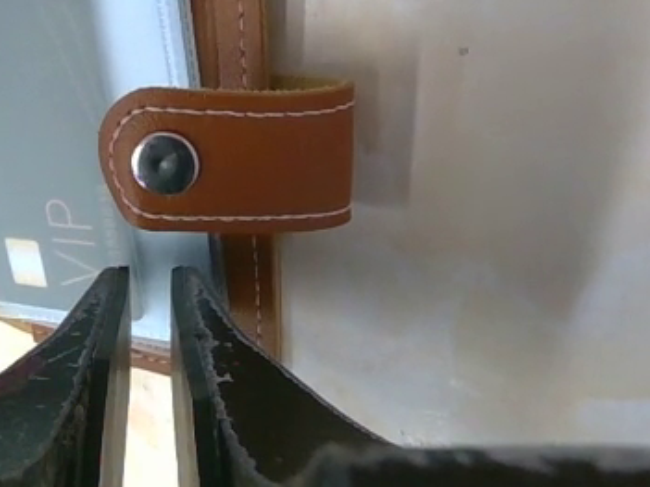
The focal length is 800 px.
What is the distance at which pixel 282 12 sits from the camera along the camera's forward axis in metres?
0.126

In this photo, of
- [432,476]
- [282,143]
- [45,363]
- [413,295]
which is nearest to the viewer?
[432,476]

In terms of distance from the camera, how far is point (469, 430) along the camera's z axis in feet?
0.470

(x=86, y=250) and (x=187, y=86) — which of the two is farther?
(x=86, y=250)

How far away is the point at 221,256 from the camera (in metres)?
0.143

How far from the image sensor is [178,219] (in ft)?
0.388

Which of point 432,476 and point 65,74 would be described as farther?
point 65,74

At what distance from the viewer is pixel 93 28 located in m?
0.128

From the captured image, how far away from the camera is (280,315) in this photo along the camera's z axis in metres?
0.148

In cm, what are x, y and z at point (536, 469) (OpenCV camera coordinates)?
(0.8, 0.9, 3.6)

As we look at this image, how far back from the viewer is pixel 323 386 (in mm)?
152

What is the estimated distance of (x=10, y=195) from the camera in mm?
150

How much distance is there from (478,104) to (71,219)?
77 mm

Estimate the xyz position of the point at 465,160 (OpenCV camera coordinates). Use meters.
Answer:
(0.020, -0.013, 0.125)

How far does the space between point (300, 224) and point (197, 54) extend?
0.033 meters

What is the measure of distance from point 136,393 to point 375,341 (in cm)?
5.8

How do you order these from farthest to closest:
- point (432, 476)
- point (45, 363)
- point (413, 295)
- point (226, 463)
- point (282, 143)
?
point (413, 295) > point (282, 143) > point (45, 363) > point (226, 463) > point (432, 476)

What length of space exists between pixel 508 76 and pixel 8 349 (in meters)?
0.131

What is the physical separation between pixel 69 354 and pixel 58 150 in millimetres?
57

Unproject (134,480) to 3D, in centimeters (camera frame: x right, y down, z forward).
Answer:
(-4.4, 5.4, 18.3)

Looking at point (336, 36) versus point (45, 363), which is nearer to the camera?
point (45, 363)

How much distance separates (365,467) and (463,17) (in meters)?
0.094

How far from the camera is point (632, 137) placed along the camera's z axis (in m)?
0.115
